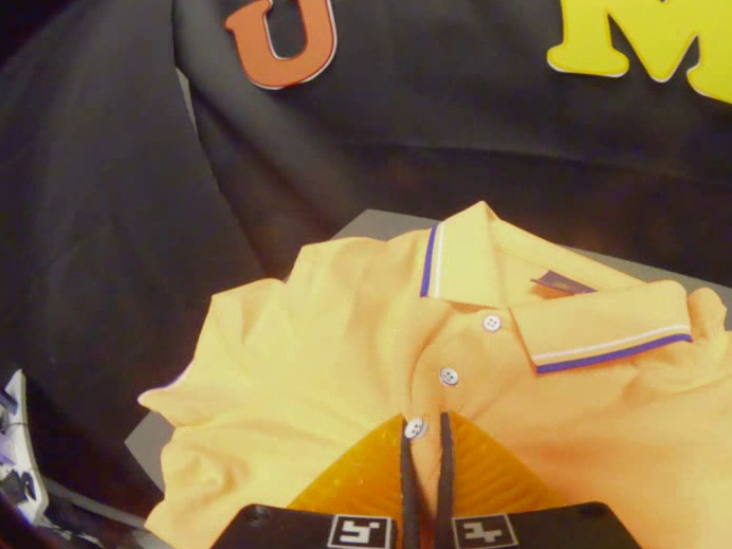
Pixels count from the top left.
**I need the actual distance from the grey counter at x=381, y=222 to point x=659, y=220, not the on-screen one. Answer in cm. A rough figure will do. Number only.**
50

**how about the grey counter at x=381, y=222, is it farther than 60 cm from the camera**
no

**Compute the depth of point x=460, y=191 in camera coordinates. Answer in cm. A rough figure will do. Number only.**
59

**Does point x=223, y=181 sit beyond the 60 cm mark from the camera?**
yes

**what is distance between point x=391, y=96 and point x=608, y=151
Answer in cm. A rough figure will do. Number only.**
37

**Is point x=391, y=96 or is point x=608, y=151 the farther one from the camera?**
point x=391, y=96

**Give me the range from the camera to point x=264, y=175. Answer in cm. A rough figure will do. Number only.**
78

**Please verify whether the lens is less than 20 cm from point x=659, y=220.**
no

